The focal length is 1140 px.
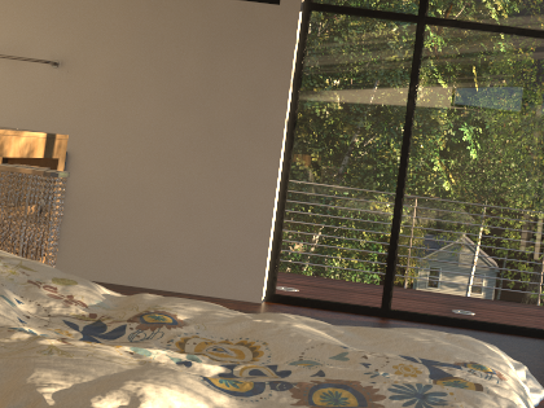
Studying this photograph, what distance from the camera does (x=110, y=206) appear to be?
7830 millimetres

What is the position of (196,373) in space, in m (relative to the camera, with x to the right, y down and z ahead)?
(-0.15, 0.34, 2.36)

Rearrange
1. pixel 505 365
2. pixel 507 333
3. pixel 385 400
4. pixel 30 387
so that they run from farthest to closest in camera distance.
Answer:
1. pixel 507 333
2. pixel 505 365
3. pixel 385 400
4. pixel 30 387

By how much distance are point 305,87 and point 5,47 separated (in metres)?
2.03

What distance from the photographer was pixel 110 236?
784 cm

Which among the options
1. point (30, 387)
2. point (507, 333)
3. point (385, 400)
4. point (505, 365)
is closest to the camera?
point (30, 387)

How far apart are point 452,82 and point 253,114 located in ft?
4.43

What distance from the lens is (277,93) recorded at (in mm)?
7633

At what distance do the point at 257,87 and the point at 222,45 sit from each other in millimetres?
366

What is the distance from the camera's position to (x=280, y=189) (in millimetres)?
7753

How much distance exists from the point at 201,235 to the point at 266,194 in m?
0.51

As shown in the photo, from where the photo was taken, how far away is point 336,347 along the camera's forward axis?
266 centimetres

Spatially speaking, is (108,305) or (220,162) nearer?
(108,305)

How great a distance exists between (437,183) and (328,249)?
33.5 inches

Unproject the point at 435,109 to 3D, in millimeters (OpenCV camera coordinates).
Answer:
(1093, -629, 7580)

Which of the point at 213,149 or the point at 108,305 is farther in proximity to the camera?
the point at 213,149

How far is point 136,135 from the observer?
25.5ft

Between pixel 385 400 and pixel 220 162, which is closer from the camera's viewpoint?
pixel 385 400

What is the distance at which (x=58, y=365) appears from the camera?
81.5 inches

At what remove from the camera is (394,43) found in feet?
25.0

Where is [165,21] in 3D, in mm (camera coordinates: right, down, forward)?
(-712, -1225, 7734)

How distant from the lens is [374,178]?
766 centimetres

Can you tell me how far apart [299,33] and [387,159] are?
104cm
